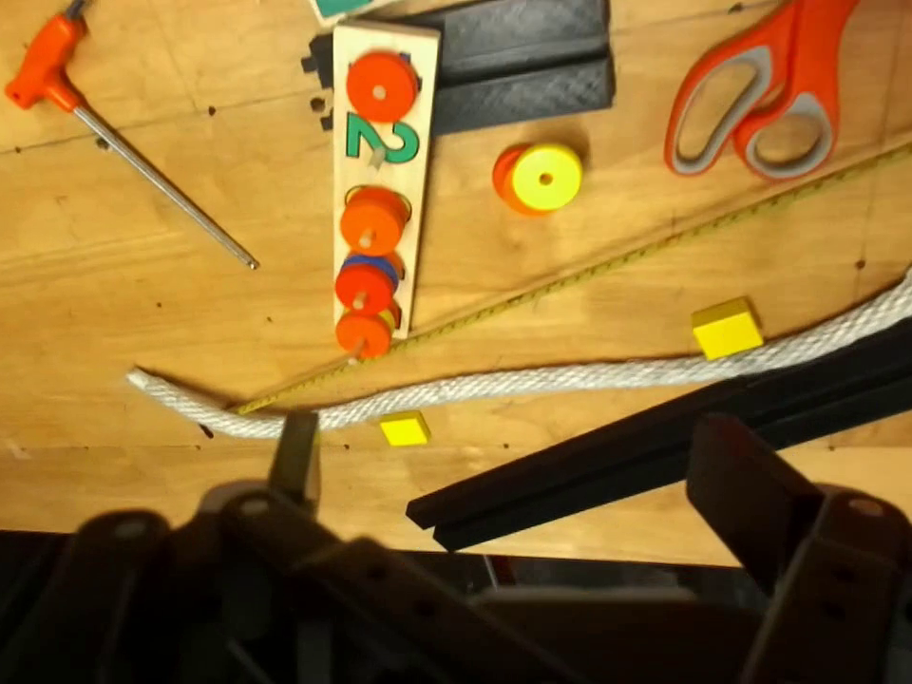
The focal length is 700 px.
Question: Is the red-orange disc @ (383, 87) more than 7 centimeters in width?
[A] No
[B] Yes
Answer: A

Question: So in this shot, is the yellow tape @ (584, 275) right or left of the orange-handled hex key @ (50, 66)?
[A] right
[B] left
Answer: A

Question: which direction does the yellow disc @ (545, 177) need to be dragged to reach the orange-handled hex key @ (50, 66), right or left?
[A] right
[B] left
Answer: B

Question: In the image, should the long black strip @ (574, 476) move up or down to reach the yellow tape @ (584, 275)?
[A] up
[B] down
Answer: A

